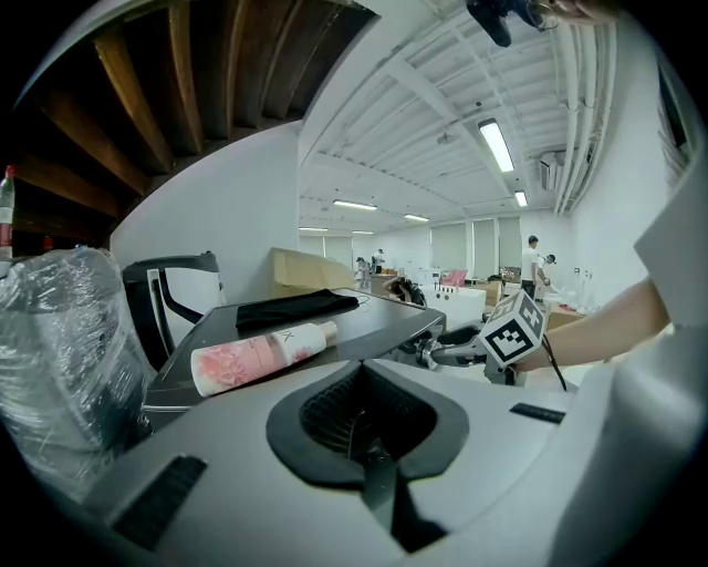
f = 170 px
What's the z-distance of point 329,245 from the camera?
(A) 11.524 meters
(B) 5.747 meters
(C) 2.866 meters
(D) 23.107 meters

B

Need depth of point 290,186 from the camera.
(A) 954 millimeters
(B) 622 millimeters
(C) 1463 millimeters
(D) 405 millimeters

C

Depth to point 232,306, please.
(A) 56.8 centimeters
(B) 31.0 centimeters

A

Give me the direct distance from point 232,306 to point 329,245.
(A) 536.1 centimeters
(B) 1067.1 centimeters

A

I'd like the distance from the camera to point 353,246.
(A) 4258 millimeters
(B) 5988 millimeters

B

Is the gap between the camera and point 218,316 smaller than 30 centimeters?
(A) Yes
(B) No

B

